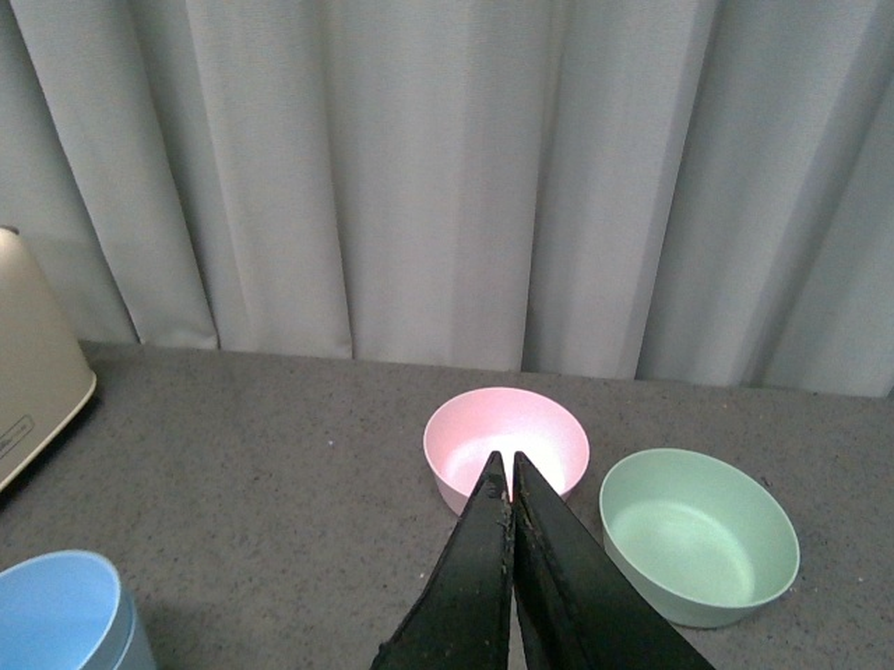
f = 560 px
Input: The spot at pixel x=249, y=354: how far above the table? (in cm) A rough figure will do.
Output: ~0 centimetres.
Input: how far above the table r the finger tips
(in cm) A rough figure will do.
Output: ~25 centimetres.
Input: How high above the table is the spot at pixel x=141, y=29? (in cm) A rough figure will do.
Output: ~30 centimetres.
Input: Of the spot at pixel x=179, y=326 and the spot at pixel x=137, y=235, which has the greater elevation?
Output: The spot at pixel x=137, y=235.
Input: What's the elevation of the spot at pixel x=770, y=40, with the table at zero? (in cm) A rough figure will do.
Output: ~30 centimetres.
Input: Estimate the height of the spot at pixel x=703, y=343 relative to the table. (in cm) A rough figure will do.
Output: ~4 centimetres.
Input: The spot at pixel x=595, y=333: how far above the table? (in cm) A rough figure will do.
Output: ~5 centimetres.
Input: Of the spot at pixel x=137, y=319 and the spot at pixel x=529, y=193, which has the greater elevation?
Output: The spot at pixel x=529, y=193.
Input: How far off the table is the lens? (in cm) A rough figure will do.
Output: ~32 centimetres.
